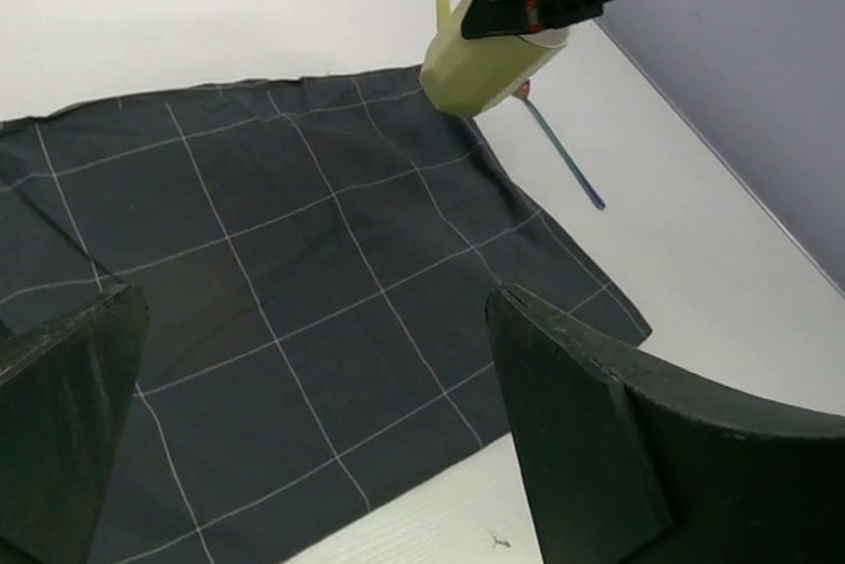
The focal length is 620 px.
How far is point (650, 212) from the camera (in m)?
0.646
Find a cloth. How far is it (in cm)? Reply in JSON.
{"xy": [316, 234], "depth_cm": 48.8}
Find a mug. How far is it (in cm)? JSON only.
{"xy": [469, 75], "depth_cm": 46.4}
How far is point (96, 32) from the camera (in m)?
0.551
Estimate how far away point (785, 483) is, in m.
0.052
